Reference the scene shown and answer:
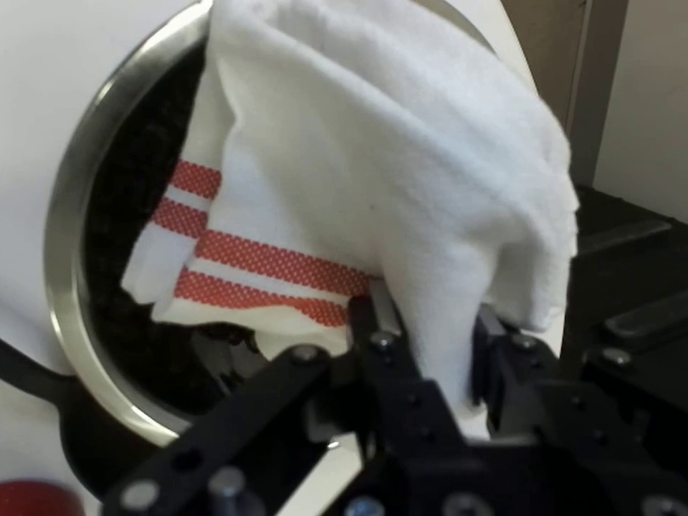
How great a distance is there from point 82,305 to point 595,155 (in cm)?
131.8

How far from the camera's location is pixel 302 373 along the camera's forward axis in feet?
0.37

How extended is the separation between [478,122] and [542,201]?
1.07 inches

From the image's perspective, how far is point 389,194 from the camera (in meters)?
0.14

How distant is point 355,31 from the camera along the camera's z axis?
0.14 m

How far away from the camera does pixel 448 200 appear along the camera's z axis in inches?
5.35

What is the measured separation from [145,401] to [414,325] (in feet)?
0.39

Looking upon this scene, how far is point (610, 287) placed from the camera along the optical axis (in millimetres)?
833

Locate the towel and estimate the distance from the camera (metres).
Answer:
(330, 143), 0.145 metres

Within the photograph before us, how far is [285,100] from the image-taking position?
0.473 feet

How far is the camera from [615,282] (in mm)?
845

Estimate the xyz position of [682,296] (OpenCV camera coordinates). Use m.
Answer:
(0.486, 0.055, 0.776)

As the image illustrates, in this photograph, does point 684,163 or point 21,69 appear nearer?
point 21,69

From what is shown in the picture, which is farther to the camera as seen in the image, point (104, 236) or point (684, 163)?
point (684, 163)

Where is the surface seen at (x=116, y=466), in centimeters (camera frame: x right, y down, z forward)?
(-11.7, 10.8, 26.7)

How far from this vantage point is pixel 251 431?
9.6cm

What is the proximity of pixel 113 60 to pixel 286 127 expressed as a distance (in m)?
0.12

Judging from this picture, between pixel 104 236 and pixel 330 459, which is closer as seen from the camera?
pixel 104 236
